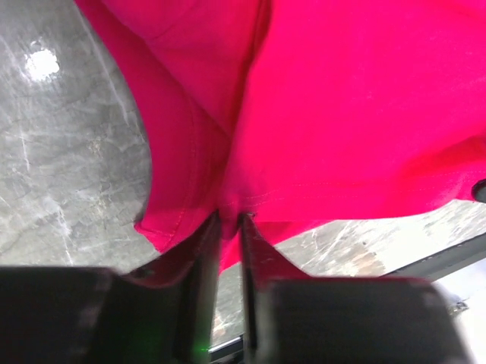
Input: How much more must the gripper move forward for its fingers to be level with the red cloth seen at 304,114? Measure in inches. Roughly is fine.
Output: 1 in
Input: Is the red cloth seen at 304,114 on the gripper's right or left side?
a: right
b: left
Output: a
